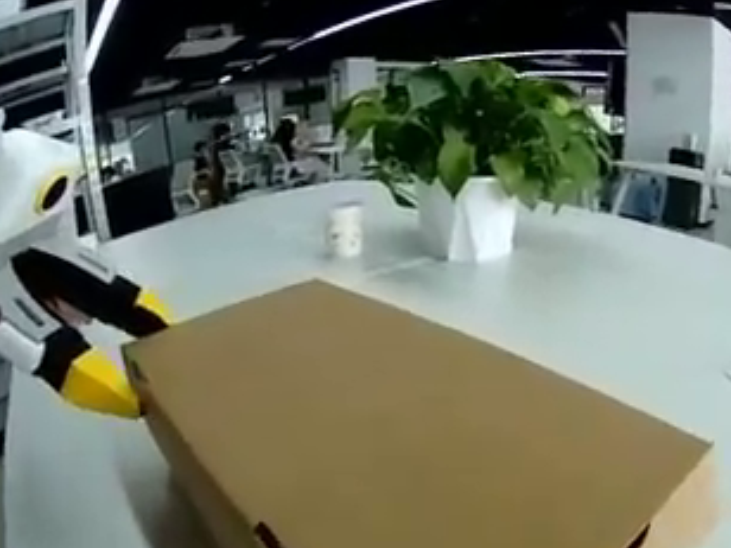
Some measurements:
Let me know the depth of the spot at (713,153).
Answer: That's 4.562 meters.
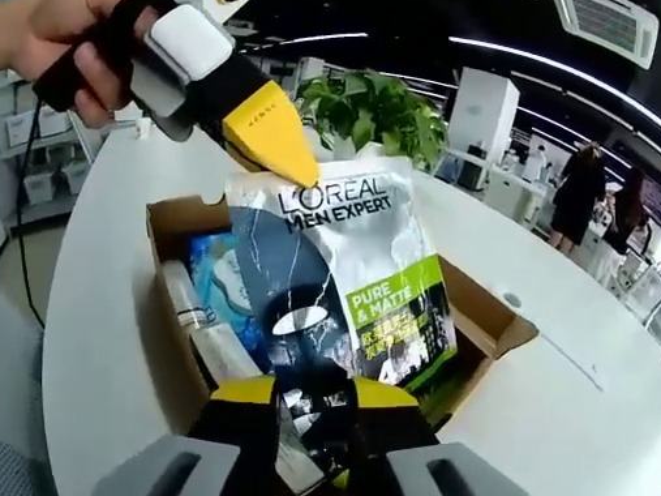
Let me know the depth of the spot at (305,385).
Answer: That's 0.113 meters.
